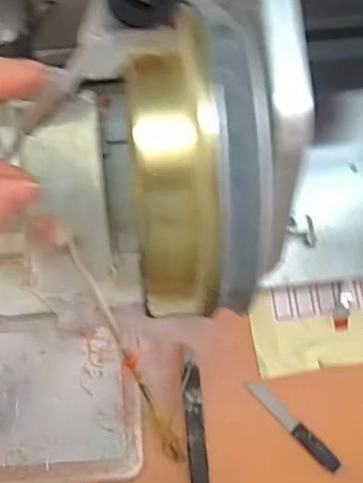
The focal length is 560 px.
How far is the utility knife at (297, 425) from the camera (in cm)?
36.0
